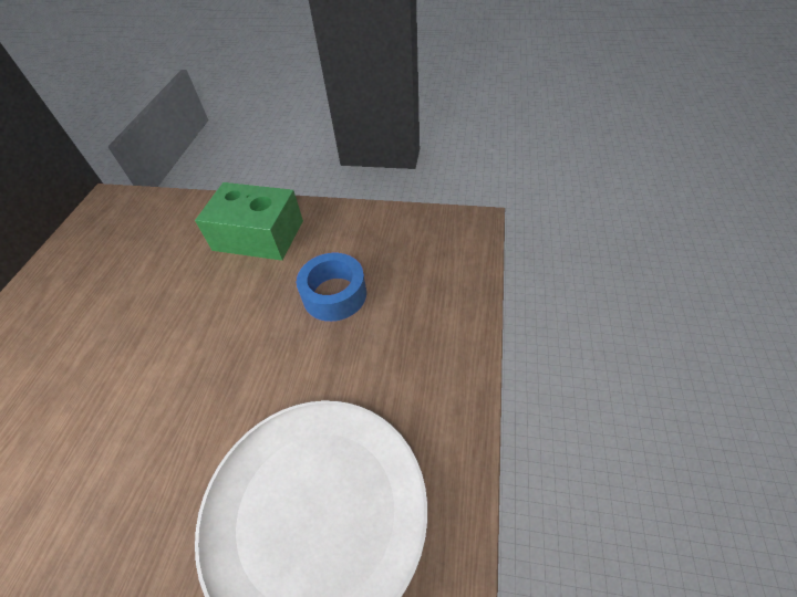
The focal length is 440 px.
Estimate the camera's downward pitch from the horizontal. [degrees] about 52 degrees
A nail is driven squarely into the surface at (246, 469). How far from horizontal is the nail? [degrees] about 70 degrees
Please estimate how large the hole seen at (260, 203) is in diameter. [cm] about 4 centimeters
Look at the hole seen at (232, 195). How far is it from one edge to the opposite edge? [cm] about 3 centimeters
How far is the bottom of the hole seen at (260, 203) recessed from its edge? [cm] about 2 centimeters
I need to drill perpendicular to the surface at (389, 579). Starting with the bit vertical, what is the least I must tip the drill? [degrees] about 23 degrees
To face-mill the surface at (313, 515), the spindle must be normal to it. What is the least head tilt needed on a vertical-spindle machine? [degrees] about 0 degrees
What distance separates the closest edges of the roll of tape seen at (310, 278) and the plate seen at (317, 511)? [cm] about 15 centimeters
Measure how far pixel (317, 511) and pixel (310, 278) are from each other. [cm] about 36 centimeters
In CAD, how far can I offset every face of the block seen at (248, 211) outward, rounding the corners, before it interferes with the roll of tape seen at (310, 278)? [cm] about 8 centimeters
